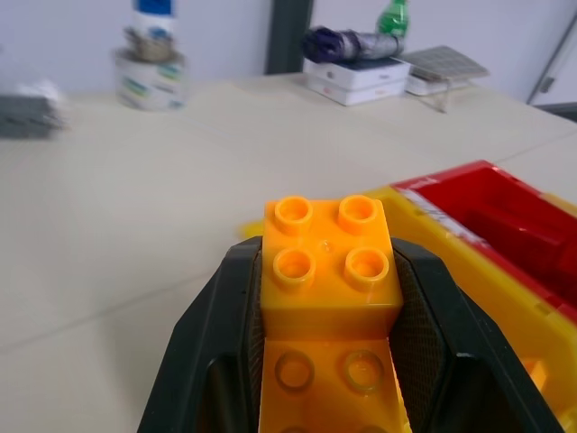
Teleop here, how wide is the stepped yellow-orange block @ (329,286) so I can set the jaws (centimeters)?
Approx. 3.1 cm.
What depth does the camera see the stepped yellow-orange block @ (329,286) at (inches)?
Approx. 3.1 in.
